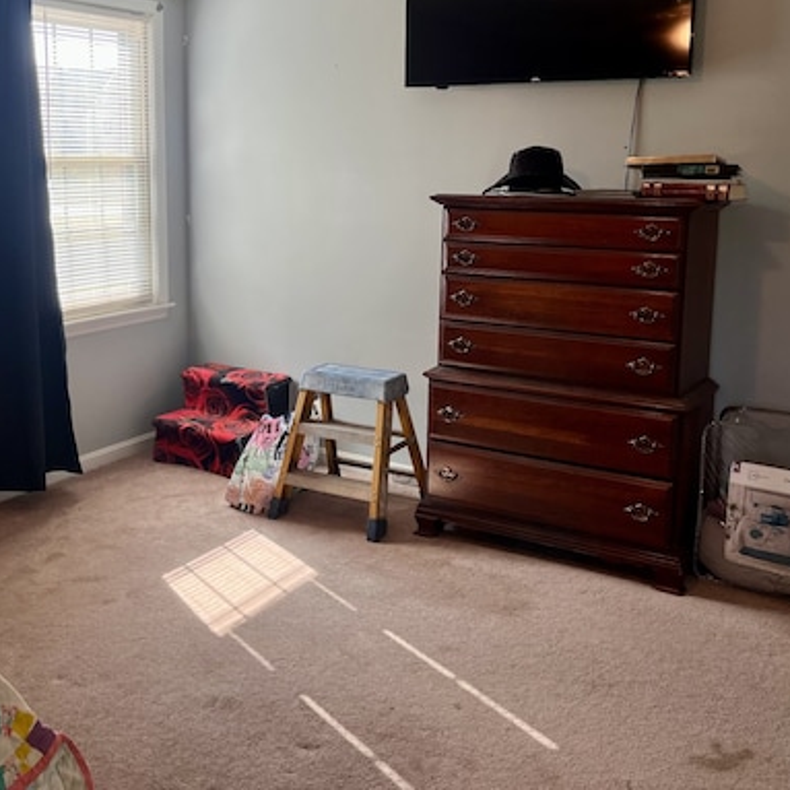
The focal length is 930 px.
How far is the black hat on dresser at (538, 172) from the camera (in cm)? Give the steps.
Edges: (485, 188), (581, 188)
Actual size ≈ 35.5 cm
Size in the image = 581 - 485 = 96 px
Distance = focal length · actual size / size in the image = 930 · 35.5 / 96 = 343.9 cm
